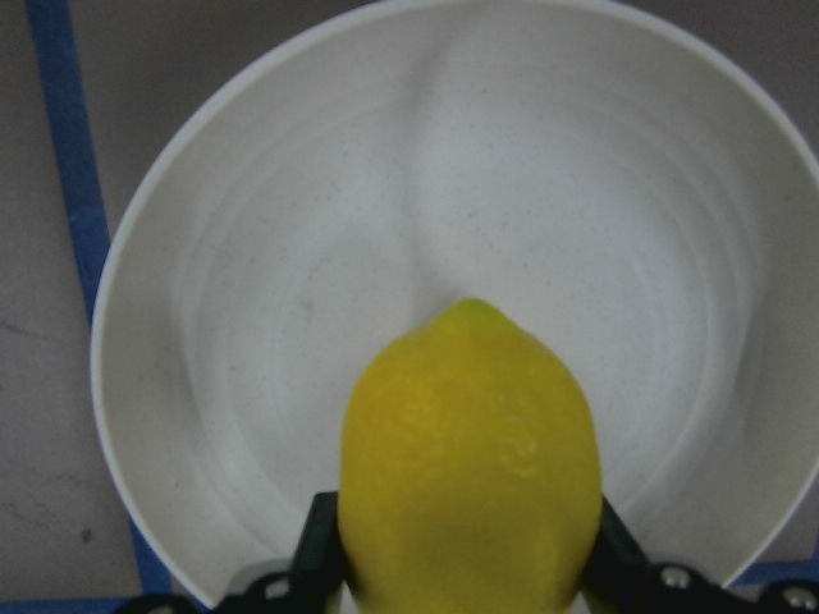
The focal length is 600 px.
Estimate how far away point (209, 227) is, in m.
0.151
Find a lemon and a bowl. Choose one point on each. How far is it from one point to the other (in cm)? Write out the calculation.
Lemon: at (470, 499), depth ≈ 11.8 cm
Bowl: at (564, 163), depth ≈ 15.8 cm
Offset across the image ≈ 8.2 cm
Depth offset = 15.8 − 11.8 = 4.0 cm
Distance = √(offset across the image² + depth offset²) = √(8.2² + 4.0²) = 9.1 cm
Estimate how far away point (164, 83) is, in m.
0.150
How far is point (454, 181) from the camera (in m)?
0.159
